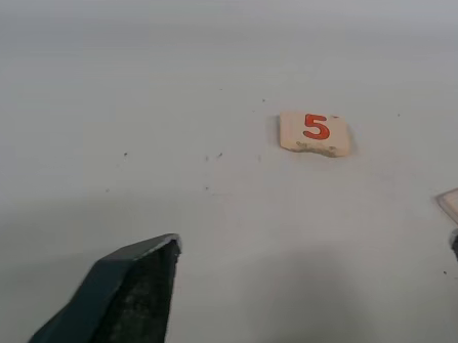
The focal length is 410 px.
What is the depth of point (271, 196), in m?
0.18
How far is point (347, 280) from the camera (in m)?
0.15
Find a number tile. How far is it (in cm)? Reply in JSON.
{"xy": [305, 132], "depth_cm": 20.6}
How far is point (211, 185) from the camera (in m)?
0.17
